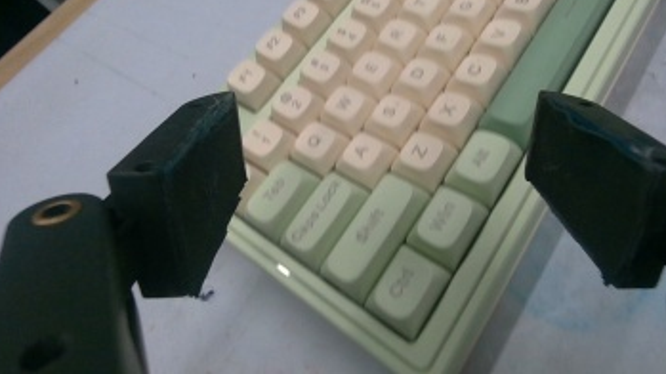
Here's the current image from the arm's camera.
In reality, the Ctrl key at (413, 283) is 16 mm wide.
In this image, the depth of the keyboard is roughly 164 mm.
A straight line from the Ctrl key at (413, 283) to the keyboard at (464, 14) would be 105 mm long.
